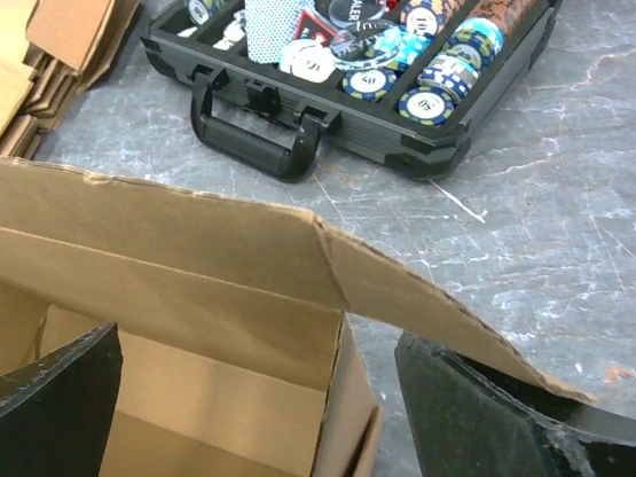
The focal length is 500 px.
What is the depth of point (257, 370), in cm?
31.9
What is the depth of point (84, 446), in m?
0.117
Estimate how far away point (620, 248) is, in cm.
34.4
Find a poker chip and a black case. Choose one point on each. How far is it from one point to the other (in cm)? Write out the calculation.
Poker chip: pixel (425, 106), depth ~ 37.4 cm
Black case: pixel (418, 149), depth ~ 36.1 cm
Difference in the image plane ~ 3.8 cm
Depth difference = 37.4 - 36.1 = 1.3 cm
Straight-line distance = sqrt(difference in the image plane**2 + depth difference**2) = sqrt(3.8**2 + 1.3**2) = 4.0 cm
